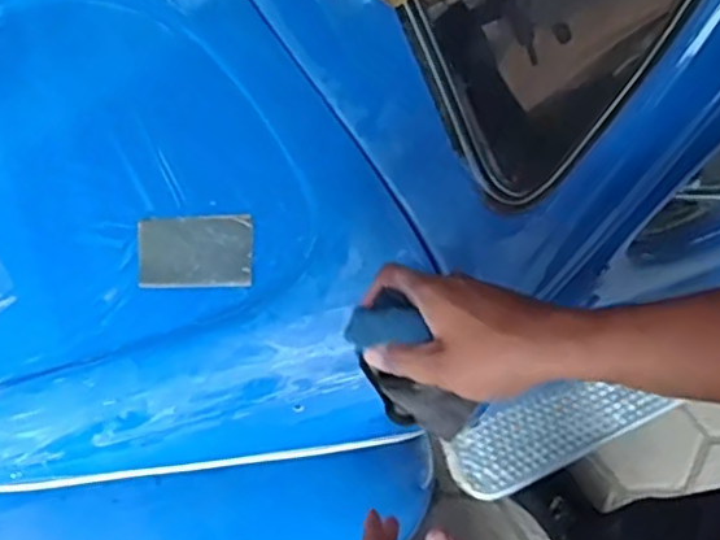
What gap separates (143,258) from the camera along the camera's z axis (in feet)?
2.457

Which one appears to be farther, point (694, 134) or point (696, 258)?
point (696, 258)

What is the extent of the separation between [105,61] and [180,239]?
207mm

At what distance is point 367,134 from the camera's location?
750 mm

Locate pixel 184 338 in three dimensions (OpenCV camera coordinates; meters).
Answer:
(-0.178, 0.069, 0.759)

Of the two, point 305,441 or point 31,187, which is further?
point 305,441

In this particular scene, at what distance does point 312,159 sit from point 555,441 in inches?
31.88

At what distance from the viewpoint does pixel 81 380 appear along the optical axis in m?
0.758

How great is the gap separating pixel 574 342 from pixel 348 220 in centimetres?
30.5

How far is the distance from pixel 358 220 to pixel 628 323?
1.042 ft

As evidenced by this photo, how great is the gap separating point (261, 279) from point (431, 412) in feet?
0.861

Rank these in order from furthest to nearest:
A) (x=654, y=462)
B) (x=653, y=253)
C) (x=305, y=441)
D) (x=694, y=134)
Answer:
(x=654, y=462)
(x=305, y=441)
(x=653, y=253)
(x=694, y=134)

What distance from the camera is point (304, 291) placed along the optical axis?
74.8cm

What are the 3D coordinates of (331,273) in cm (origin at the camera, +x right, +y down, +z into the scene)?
(-2.9, 0.4, 74.4)

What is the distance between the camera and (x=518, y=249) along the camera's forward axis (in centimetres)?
73.5

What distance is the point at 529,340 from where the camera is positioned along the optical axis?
507 mm

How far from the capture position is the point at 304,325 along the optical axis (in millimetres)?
747

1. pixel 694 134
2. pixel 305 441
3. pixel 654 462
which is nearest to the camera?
pixel 694 134

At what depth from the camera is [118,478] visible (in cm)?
86.3

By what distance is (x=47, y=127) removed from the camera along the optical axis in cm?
78.6

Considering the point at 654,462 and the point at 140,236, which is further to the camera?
the point at 654,462

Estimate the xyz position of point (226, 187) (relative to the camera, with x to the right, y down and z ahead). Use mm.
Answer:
(-135, -82, 761)

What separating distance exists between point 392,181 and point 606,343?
1.029 feet
